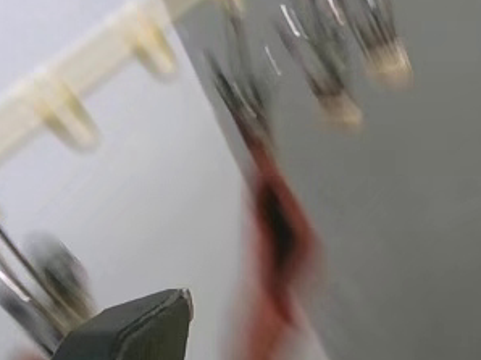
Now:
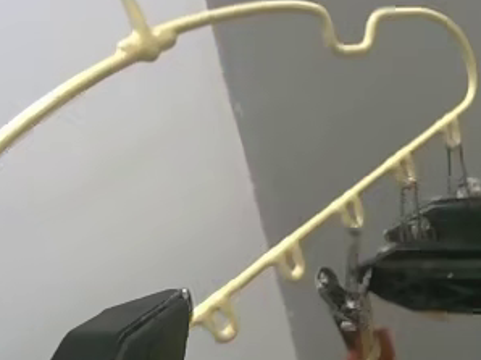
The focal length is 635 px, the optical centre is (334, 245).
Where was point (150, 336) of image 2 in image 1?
on the gripper
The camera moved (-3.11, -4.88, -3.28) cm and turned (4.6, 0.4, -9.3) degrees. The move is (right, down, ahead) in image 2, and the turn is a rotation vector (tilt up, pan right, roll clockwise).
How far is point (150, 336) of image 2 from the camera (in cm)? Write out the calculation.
Match in image 1: it moves with the camera, so can't triangulate
Depth ≈ 8.6 cm
